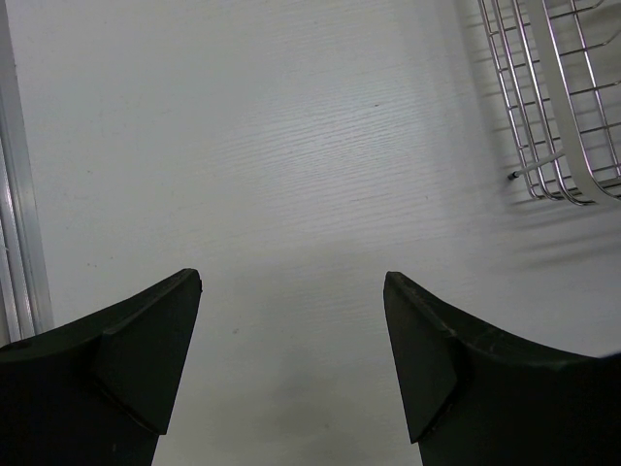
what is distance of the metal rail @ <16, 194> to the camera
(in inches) About 13.4 in.
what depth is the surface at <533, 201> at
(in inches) About 11.9 in.
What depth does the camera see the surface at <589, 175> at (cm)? About 19.7 cm.
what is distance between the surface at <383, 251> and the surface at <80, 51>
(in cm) About 31.7 cm.
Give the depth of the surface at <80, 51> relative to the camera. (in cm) About 33.4 cm.
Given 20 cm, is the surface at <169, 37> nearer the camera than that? No.
